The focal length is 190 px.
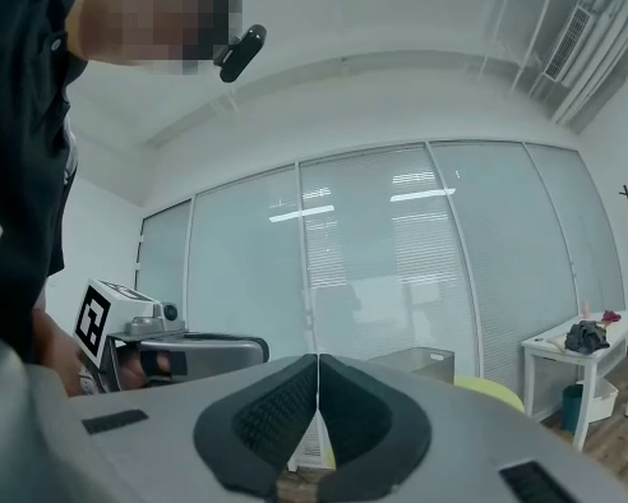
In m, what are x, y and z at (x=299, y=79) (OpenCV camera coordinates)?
(-0.179, -2.015, 1.843)

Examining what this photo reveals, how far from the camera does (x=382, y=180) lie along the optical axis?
1.373 m

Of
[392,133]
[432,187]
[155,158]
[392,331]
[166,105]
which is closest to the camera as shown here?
[392,331]

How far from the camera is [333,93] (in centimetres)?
171.9

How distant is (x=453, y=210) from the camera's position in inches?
46.32

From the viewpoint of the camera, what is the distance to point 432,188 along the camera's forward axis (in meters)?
1.267

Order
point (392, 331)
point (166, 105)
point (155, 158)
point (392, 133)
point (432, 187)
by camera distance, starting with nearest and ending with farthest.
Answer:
point (392, 331) < point (432, 187) < point (392, 133) < point (166, 105) < point (155, 158)

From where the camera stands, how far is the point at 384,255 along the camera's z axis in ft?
4.061

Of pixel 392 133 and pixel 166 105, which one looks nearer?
pixel 392 133

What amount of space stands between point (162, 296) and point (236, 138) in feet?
5.935

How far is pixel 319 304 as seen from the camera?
4.140ft

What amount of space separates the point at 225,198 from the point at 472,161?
2173 millimetres

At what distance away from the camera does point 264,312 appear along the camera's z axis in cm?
132.6

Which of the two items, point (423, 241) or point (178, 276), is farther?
point (178, 276)

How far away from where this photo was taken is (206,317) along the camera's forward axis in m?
1.429

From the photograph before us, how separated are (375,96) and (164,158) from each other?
2.773 meters

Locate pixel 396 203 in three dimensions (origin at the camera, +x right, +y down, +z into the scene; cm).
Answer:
(59.0, -34.7, 130.5)

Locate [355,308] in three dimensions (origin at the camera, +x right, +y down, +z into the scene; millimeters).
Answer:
(268, 368, 1201)

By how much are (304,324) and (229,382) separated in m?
1.251

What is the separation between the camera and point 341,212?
138.6 centimetres

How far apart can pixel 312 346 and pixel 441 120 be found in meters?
2.172

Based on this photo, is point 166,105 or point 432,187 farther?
point 166,105

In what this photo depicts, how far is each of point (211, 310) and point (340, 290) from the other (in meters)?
1.053
